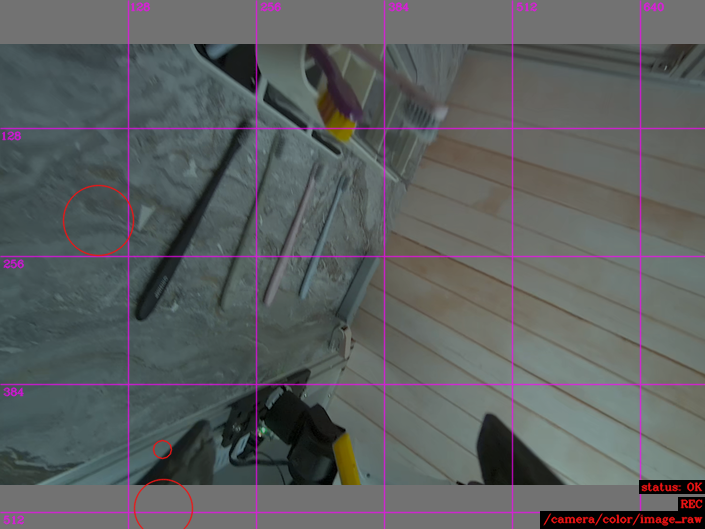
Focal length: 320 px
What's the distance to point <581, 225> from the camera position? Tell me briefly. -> It's roughly 641 mm from the lens.
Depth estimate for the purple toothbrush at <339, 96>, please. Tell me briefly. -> The purple toothbrush at <339, 96> sits about 131 mm away.
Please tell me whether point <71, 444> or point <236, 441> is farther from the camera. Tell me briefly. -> That's point <236, 441>.
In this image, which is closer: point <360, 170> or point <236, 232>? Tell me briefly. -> Point <236, 232> is nearer the lens.
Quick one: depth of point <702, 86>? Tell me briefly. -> 553 mm, roughly.
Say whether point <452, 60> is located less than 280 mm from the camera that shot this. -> No.
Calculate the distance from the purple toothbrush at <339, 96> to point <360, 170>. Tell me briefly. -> Around 363 mm.
